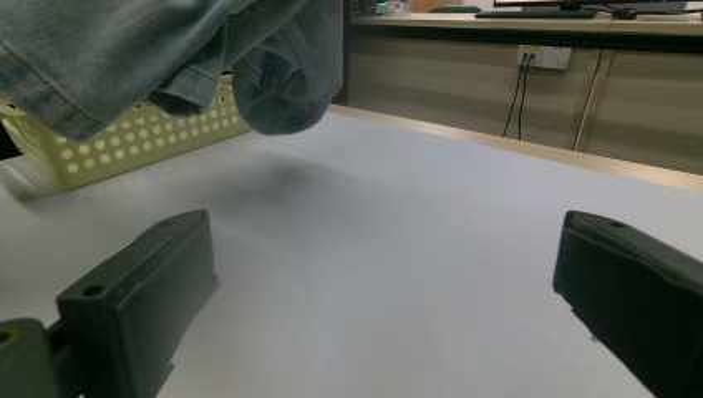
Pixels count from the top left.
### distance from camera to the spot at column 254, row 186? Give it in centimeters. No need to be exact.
37cm

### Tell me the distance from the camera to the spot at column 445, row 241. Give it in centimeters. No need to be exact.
28cm

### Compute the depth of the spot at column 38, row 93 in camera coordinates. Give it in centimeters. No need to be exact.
18cm

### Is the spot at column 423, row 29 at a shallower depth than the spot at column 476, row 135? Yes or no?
No

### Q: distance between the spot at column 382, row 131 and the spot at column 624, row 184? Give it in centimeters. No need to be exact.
28cm

